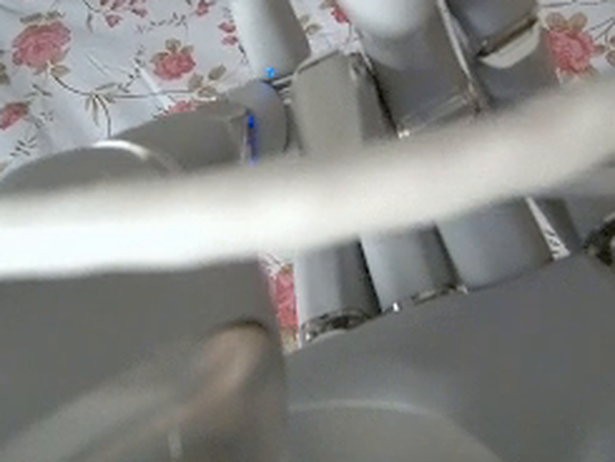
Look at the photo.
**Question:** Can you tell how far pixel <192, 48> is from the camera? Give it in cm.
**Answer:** Approximately 67.4 cm.

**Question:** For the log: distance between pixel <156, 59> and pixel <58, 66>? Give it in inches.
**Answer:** Close to 5.3 in.

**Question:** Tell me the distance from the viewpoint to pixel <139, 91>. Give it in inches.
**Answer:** 26.1 in from the camera.

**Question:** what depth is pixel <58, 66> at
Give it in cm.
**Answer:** That's 71.7 cm.

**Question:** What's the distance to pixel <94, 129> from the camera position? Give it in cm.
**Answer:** Looks like 64.9 cm.

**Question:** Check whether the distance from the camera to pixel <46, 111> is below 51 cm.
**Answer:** Nope

